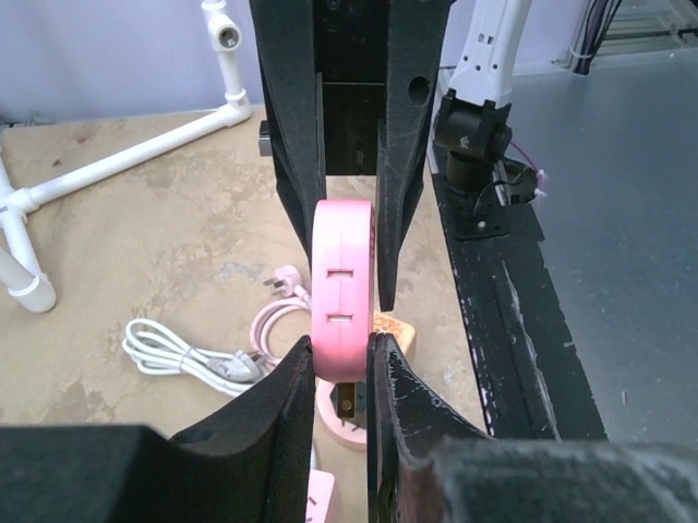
What's the camera's distance to the spot at x=109, y=388?
=> 522 millimeters
What's the camera's distance to the spot at x=56, y=301?
=> 600 millimeters
What's the camera's distance to the spot at x=662, y=390?
=> 459 millimeters
What's the camera's distance to the spot at x=517, y=39?
=> 486 millimeters
